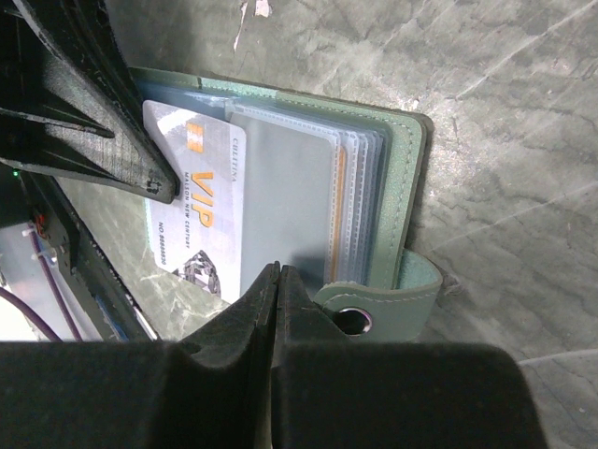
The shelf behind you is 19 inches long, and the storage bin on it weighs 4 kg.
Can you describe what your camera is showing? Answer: An open green card holder with clear plastic sleeves lies on a grey marbled surface, with a silver VIP card at its left side and black gripper parts in the foreground.
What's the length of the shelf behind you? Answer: 19 inches
Pixel <548, 372> — depth, in m? Answer: Roughly 0.111 m.
What's the 3D distance pixel <581, 78> to pixel <360, 319>, in m? Answer: Best guess: 0.075 m.
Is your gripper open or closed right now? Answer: It's open.
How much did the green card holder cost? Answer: I can't tell from the photo.
Is the silver card @ <196, 192> nearer than 0.08 m to the camera or not? Answer yes or no. Answer: No
From the silver card @ <196, 192>, how far is pixel <77, 68>, in m? Answer: roughly 0.066 m
